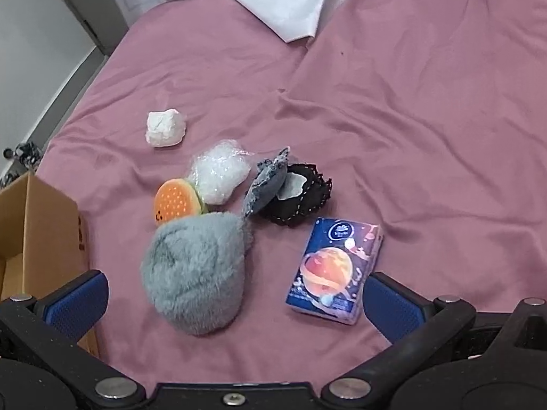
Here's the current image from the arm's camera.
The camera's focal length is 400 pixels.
Depth-wise, which is further back, the orange burger-shaped plush or the small blue printed tissue pack?
1: the orange burger-shaped plush 2: the small blue printed tissue pack
1
Looking at the picture, what's the actual width of the white wad?
1: 46 mm 2: 82 mm
1
Looking at this photo, what's the depth of the mauve bedsheet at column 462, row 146?
1: 28 mm 2: 135 mm 3: 61 mm 4: 295 mm
4
closest to cam between the white wad and the fluffy grey rolled towel?
1: the white wad 2: the fluffy grey rolled towel
2
